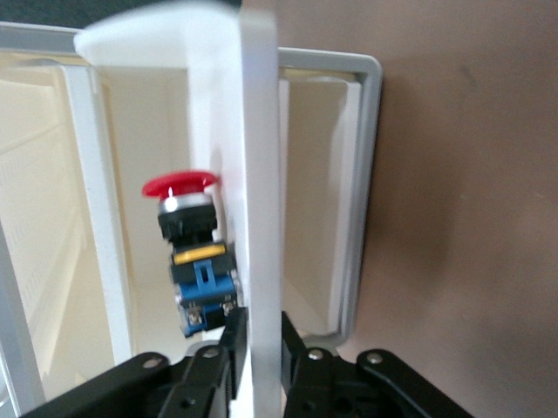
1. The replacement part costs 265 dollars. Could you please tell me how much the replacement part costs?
The replacement part costs 265 dollars.
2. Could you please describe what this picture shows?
A black gripper grips a white panel above a pale, grey-rimmed container, with a red-topped push-button switch beside the panel and a brown surface to the right.
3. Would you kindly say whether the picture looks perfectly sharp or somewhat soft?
Somewhat soft
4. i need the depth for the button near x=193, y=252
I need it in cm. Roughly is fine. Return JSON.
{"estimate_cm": 17}
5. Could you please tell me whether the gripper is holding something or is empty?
Holding something
